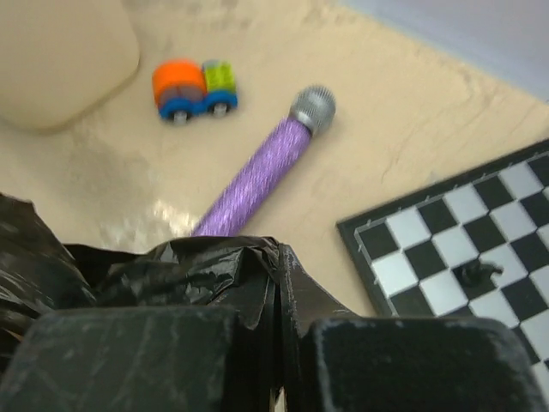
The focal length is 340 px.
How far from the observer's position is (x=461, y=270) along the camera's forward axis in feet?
1.10

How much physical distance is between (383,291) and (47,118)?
1.370 ft

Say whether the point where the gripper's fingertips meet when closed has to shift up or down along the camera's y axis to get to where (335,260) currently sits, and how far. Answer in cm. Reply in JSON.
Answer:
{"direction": "down", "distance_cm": 3.4}

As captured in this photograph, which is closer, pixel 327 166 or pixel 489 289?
pixel 489 289

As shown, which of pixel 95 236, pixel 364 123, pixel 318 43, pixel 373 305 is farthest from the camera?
pixel 318 43

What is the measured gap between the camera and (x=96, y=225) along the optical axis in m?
0.37

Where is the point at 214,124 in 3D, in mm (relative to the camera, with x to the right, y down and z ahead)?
(-81, -107, 413)

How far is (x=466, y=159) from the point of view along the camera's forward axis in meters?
0.40

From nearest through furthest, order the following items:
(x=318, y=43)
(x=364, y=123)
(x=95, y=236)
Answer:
(x=95, y=236)
(x=364, y=123)
(x=318, y=43)

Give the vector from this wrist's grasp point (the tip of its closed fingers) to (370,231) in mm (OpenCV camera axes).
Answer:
(93, 3, 200)

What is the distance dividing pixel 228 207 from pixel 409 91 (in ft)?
0.92

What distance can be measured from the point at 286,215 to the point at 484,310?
217 mm

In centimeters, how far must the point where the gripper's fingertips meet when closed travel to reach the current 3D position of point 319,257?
21.6

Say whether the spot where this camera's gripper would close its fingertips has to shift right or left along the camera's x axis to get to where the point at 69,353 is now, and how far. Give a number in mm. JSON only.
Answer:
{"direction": "left", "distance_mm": 18}

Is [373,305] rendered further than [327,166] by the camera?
No

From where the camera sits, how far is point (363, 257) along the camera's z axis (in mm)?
341

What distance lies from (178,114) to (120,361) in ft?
1.32

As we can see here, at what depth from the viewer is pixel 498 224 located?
352mm

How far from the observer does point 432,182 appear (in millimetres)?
391

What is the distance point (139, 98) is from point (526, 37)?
19.34 inches

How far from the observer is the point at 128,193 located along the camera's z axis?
1.250 ft

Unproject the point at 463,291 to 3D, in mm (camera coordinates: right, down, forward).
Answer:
(180, 79, 330)

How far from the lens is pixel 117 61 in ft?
1.30

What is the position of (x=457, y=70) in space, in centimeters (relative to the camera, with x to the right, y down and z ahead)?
(23.6, -18.8, 44.6)

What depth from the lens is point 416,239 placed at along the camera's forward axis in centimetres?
34.6

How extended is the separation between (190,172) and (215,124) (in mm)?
70

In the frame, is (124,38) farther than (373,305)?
Yes
